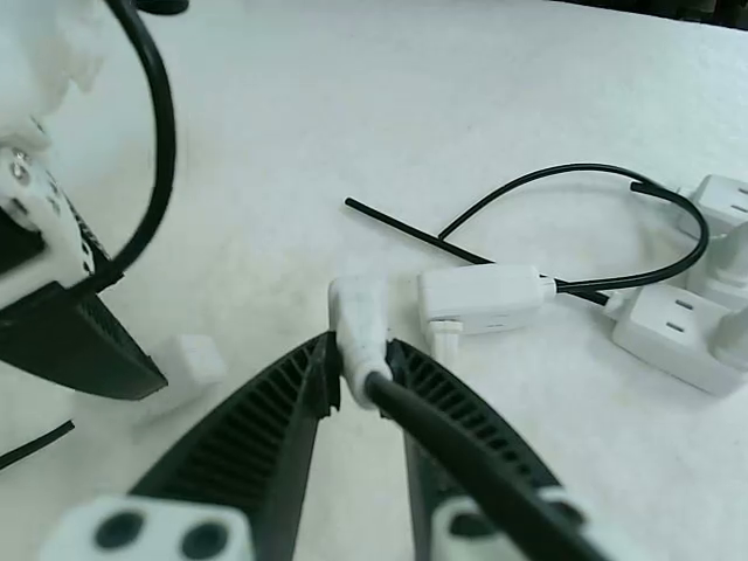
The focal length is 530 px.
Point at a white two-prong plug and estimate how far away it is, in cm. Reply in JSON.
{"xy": [353, 321], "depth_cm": 13.6}
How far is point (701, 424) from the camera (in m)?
0.208
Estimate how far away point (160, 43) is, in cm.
37.5
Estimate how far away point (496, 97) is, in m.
0.321
